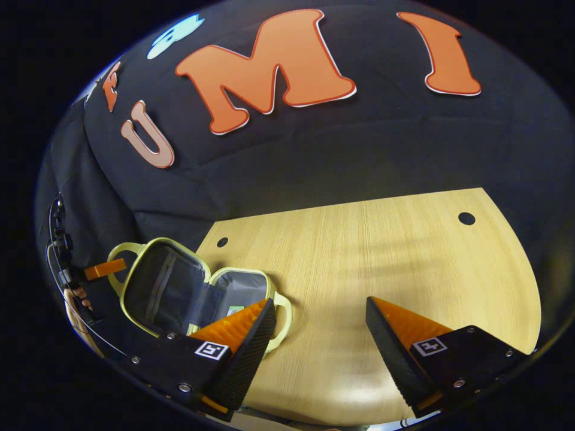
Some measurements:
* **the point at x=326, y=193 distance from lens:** 59cm
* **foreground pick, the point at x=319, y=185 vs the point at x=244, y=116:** the point at x=244, y=116
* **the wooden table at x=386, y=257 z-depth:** 42cm
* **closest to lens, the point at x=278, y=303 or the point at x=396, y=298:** the point at x=396, y=298
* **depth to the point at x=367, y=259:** 44cm
